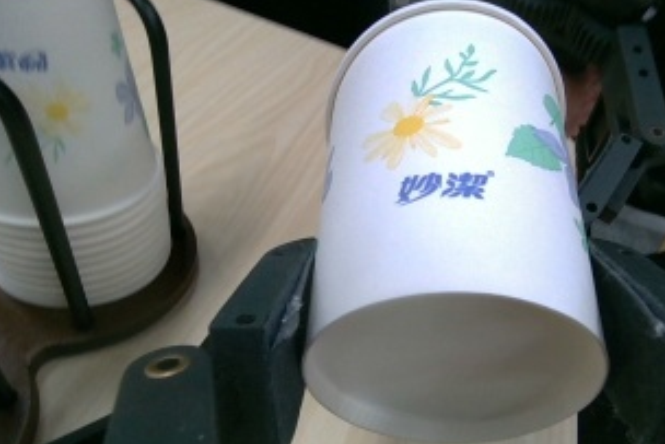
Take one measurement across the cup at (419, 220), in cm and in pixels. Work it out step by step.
Actual size ~ 4.7 cm
Edges: (320, 220), (582, 220)
Size in pixels = 582 - 320 = 262 px
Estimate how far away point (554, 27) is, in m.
0.17
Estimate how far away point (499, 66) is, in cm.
9.2
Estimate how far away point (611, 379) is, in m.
0.08
